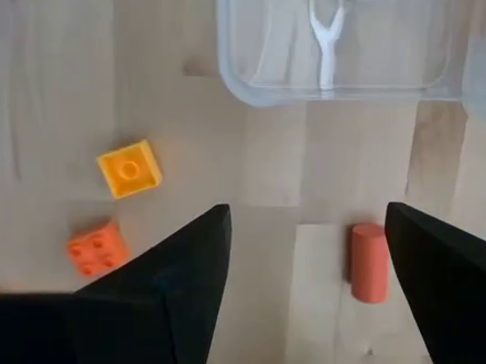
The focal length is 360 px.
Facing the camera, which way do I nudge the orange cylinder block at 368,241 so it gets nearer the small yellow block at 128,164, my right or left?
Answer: right
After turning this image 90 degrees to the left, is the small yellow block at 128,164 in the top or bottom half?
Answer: bottom
